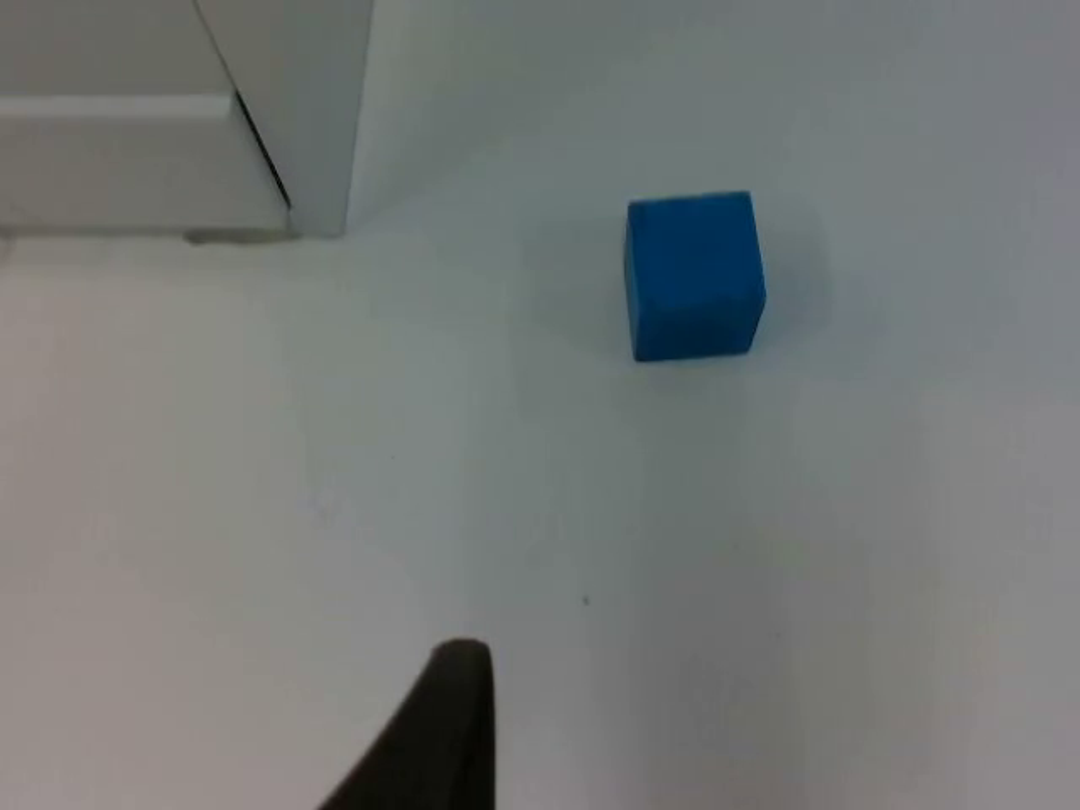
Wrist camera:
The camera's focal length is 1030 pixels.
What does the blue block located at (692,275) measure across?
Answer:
5 cm.
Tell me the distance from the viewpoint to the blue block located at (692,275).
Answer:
40 cm.
